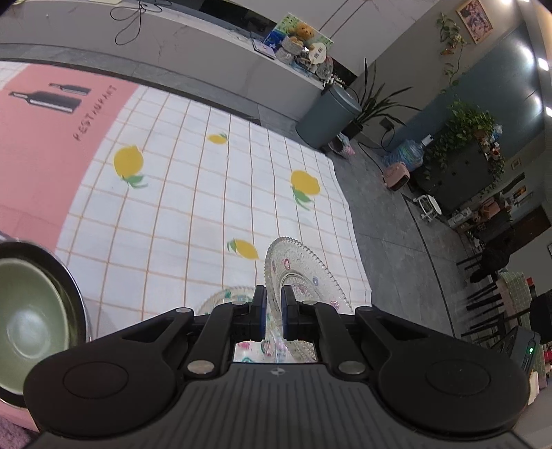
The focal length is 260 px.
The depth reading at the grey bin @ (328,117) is 1.451m.
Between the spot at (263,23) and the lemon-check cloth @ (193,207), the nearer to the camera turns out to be the lemon-check cloth @ (193,207).
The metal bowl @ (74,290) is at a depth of 0.141m.
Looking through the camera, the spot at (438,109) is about 1.890m away.
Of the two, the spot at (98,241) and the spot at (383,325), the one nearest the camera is the spot at (383,325).
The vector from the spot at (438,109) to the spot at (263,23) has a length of 1.743m.
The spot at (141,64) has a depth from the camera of 1.085m.
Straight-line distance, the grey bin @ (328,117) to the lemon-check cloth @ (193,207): 1.343m.
